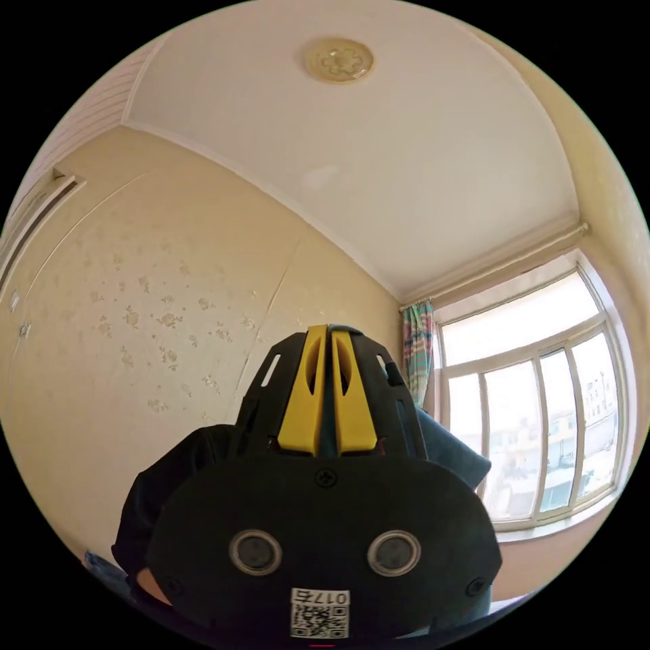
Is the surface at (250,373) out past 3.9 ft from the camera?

No

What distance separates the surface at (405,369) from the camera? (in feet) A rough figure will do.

5 ft

